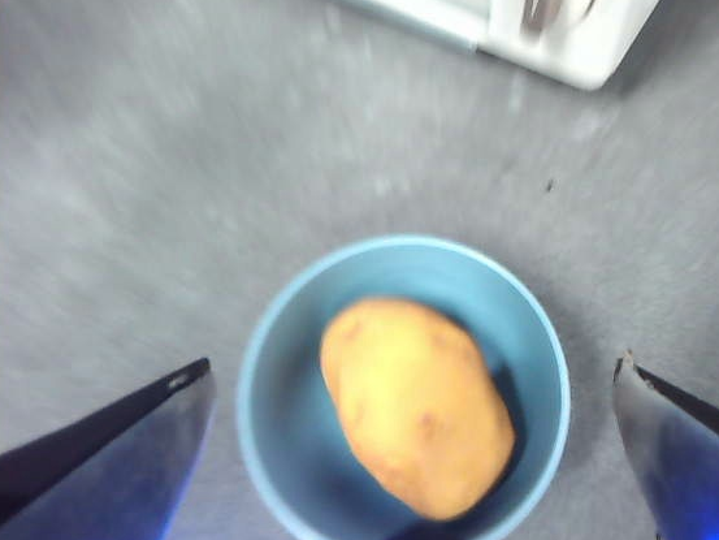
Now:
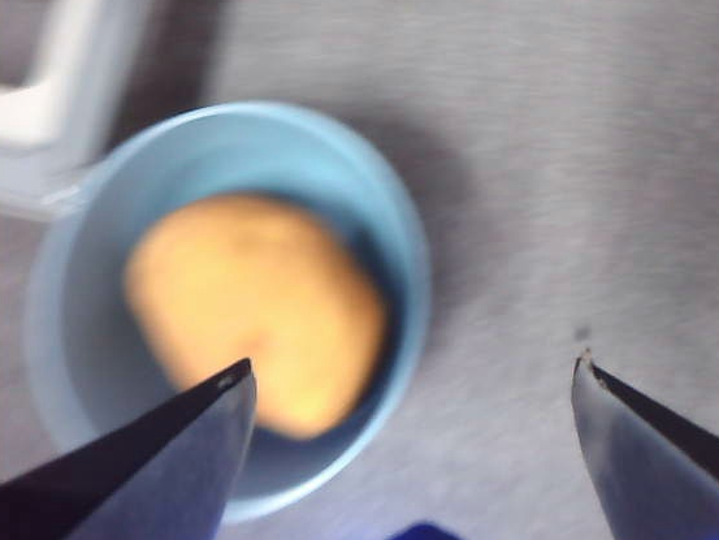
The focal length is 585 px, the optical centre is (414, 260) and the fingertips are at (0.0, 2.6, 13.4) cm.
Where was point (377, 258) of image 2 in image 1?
[512, 391]
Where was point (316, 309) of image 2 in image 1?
[479, 408]
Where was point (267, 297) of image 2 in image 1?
[438, 385]
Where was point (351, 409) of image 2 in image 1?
[472, 506]
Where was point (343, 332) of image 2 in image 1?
[494, 435]
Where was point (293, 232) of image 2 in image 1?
[464, 343]
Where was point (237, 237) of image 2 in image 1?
[424, 331]
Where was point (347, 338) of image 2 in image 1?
[495, 442]
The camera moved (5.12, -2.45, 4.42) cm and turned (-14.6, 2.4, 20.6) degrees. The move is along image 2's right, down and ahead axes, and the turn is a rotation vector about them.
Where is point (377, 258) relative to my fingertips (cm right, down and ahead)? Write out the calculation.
Match in image 1: (512, 391)
Lens distortion: small
With the camera's turn undone = (512, 391) rotated by (14.6, -2.4, -20.6) degrees = (499, 205)
Parallax in x = 499 - 377 = 122 px
Pixels from centre = 499 - 414 = 85 px
Depth = (focal length * move right - pixels from centre * move ahead) / parallax = (585 * 5.12 - 85 * 4.42) / 122 = (2995.2 - 375.7) / 122 = 2619.5 / 122 = 21.5 cm
Right of the camera = (x - centre x) * depth / focal length = (377 - 414) * 21.5 / 585 = -1.4 cm
Down from the camera = (y - centre y) * depth / focal length = (258 - 260) * 21.5 / 585 = -0.1 cm
From the fingertips = (right, down, depth) - fingertips = (-1.4, -0.1, 21.5) - (0.0, 2.6, 13.4) = (-1.4, -2.7, 8.1) cm
Between the fingers? no
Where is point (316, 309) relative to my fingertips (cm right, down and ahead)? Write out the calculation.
Match in image 1: (479, 408)
Lens distortion: small
With the camera's turn undone = (479, 408) rotated by (14.6, -2.4, -20.6) degrees = (474, 232)
Parallax in x = 474 - 316 = 158 px
Pixels from centre = 474 - 414 = 60 px
Depth = (focal length * move right - pixels from centre * move ahead) / parallax = (585 * 5.12 - 60 * 4.42) / 158 = (2995.2 - 265.2) / 158 = 2730 / 158 = 17.3 cm
Right of the camera = (x - centre x) * depth / focal length = (316 - 414) * 17.3 / 585 = -2.9 cm
Down from the camera = (y - centre y) * depth / focal length = (309 - 260) * 17.3 / 585 = 1.4 cm
From the fingertips = (right, down, depth) - fingertips = (-2.9, 1.4, 17.3) - (0.0, 2.6, 13.4) = (-2.9, -1.2, 3.9) cm
Between the fingers? no
